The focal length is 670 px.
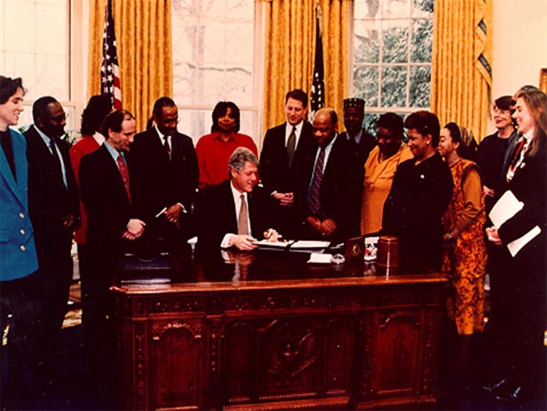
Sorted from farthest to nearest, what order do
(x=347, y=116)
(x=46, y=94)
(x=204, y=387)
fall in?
(x=46, y=94) > (x=347, y=116) > (x=204, y=387)

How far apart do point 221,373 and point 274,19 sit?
4.84 meters

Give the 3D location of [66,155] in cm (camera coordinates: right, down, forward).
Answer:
(-136, -33, 439)

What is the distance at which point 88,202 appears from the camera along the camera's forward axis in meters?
4.29

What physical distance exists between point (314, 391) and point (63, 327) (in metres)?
2.45

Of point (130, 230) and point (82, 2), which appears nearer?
point (130, 230)

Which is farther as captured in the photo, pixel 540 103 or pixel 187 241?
pixel 187 241

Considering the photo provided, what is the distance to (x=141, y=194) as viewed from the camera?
15.7 feet

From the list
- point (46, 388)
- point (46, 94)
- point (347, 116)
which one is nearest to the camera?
point (46, 388)

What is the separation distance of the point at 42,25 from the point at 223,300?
15.4 ft

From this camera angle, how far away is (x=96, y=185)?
4.27 m

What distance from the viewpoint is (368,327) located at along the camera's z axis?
3.52 m

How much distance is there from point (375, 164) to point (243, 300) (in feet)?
6.64

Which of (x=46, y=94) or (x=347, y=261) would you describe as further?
(x=46, y=94)

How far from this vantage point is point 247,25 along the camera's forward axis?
7.56 metres

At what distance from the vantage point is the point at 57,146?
4.33 metres

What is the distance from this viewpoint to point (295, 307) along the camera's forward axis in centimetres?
341

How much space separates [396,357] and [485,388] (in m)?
0.86

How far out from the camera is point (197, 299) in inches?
128

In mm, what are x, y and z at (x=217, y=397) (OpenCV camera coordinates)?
(-279, 961, 3344)

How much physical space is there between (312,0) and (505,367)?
454 cm

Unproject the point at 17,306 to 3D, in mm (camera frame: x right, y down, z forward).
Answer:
(-1359, 535, 3541)

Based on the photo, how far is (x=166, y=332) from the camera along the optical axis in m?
3.25
